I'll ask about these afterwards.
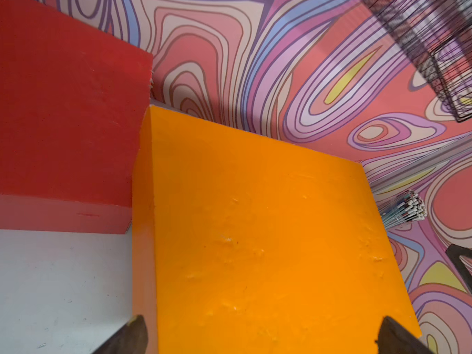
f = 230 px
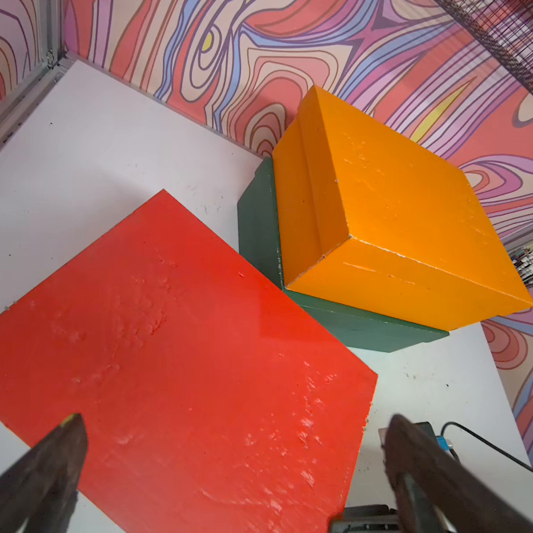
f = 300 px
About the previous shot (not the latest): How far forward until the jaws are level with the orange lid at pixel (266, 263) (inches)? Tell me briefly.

3.8 inches forward.

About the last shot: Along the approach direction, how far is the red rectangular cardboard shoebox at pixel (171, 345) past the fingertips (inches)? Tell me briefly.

Around 5.9 inches forward.

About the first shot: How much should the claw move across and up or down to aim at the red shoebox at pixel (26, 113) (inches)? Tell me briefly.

That's 9.6 inches left and 2.1 inches up.

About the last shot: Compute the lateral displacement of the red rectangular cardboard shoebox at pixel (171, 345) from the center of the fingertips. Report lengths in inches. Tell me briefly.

2.1 inches left, roughly.

